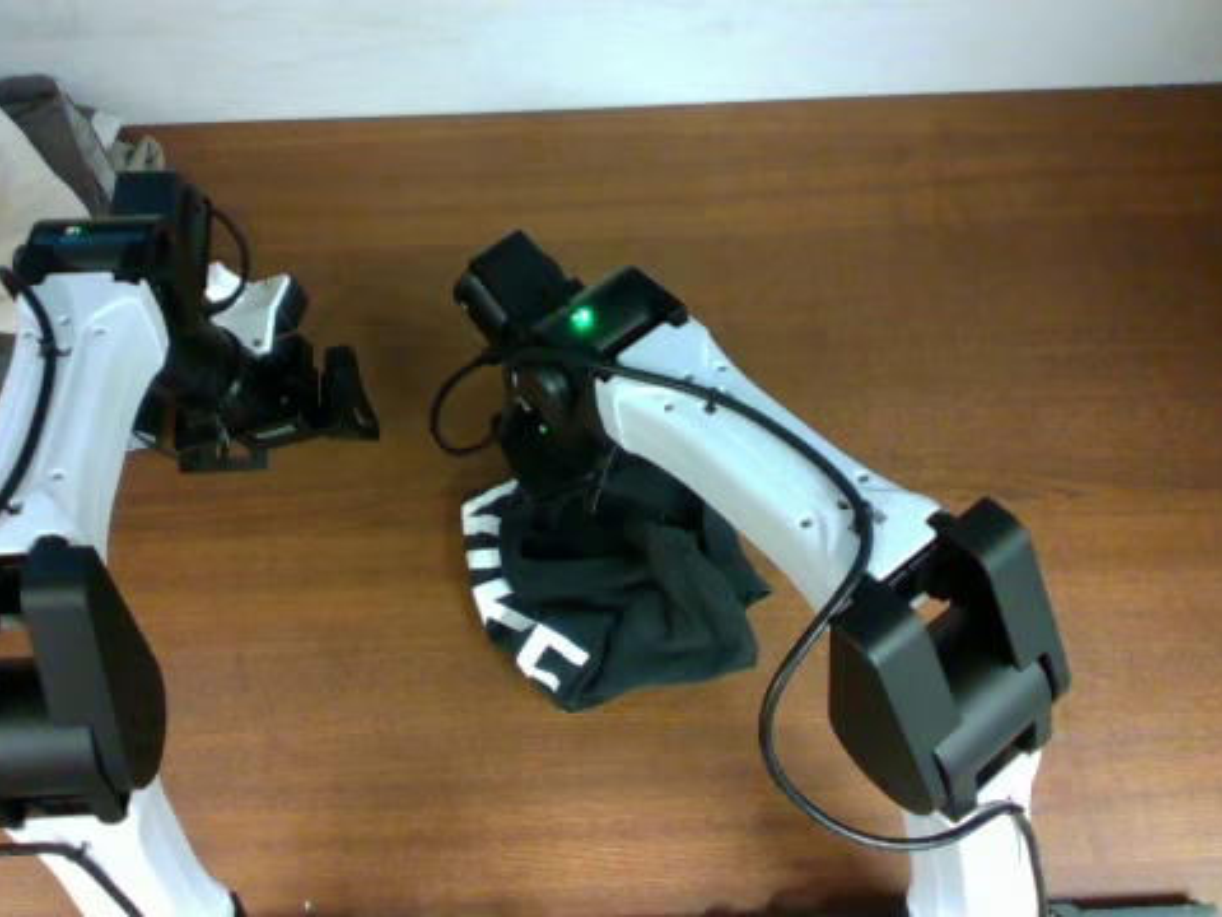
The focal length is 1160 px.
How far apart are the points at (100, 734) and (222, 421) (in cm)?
29.5
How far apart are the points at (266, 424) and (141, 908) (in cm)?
30.0
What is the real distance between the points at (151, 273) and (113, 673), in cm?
22.3
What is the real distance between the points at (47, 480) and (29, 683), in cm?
8.9
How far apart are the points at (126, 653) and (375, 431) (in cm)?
35.0
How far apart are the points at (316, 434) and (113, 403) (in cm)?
21.0
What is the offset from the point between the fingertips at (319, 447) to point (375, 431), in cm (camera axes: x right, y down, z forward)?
4.5, -1.1, -2.7
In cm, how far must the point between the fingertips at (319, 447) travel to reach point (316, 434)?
9.8
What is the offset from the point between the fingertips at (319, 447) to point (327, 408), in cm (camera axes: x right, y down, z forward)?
2.3, -2.4, -9.3
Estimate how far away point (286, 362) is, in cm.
76.6
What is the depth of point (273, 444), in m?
0.771
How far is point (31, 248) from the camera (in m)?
0.609
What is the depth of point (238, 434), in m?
0.761
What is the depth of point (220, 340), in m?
0.721
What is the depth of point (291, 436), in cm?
76.2
